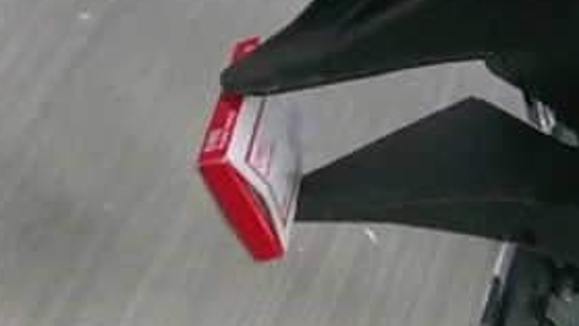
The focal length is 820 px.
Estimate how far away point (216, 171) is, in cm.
22.4
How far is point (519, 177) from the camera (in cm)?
21.8
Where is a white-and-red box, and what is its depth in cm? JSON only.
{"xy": [250, 163], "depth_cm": 22.8}
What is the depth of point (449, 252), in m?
0.486
